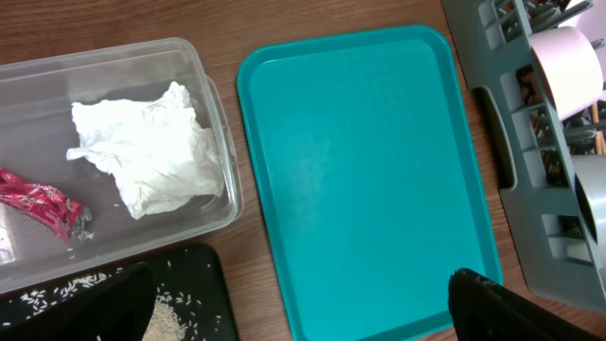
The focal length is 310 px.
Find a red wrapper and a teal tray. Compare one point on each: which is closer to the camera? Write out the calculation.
Red wrapper: pixel (39, 200), depth ~ 32.3 cm
Teal tray: pixel (369, 181), depth ~ 41.7 cm
Depths: 32.3 < 41.7
Closer: red wrapper
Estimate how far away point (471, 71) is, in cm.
44.4
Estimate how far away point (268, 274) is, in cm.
39.1
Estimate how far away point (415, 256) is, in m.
0.422
